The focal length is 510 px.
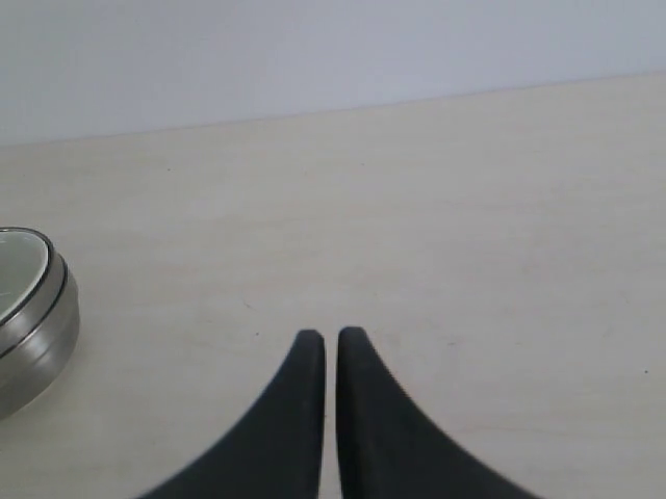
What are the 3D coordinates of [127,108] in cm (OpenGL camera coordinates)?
(-26.8, 15.8, -67.7)

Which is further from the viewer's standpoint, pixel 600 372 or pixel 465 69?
pixel 465 69

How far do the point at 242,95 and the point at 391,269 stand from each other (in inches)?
14.36

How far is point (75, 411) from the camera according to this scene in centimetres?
33.3

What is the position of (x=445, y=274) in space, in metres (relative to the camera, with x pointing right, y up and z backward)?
(0.087, -0.035, -0.390)

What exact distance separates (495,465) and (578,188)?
281 millimetres

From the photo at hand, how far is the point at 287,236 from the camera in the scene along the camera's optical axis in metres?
0.457

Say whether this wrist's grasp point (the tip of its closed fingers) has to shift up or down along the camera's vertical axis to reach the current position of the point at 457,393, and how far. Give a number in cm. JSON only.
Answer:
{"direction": "down", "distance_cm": 6.6}

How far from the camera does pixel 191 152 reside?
0.627 meters

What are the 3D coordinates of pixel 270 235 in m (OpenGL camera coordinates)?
(-0.055, -0.006, -0.462)

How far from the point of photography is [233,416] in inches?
12.35

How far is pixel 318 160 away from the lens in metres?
0.566

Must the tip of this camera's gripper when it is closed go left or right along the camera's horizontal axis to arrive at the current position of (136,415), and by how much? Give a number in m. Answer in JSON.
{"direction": "left", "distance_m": 0.121}

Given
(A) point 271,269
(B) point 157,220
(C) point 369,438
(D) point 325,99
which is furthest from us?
(D) point 325,99

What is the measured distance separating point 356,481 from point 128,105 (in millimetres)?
688

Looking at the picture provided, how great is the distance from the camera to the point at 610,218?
0.418m

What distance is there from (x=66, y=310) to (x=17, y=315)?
0.039 m

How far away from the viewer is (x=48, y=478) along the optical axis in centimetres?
29.5

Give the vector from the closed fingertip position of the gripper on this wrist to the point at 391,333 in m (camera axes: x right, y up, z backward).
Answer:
(0.042, -0.039, -0.229)

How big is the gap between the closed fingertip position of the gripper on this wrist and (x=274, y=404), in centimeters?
3.9

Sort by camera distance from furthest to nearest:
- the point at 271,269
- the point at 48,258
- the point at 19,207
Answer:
the point at 19,207 → the point at 271,269 → the point at 48,258

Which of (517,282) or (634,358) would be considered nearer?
(634,358)

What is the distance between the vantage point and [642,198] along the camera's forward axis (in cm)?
43.5

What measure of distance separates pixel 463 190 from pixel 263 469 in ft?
1.442

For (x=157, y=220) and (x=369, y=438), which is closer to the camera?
(x=369, y=438)

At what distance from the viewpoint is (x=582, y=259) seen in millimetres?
384

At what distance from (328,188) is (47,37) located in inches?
15.84
